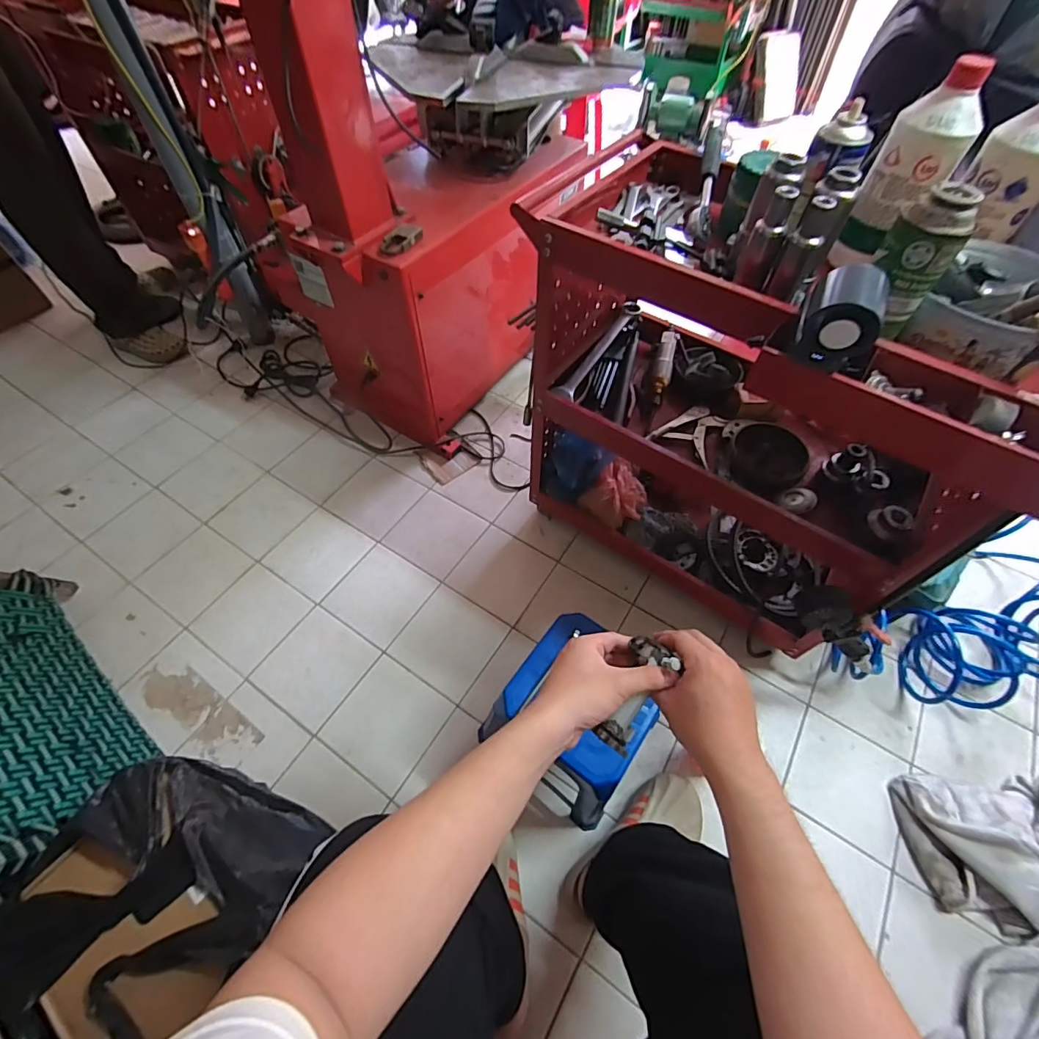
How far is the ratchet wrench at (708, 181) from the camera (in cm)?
74.3
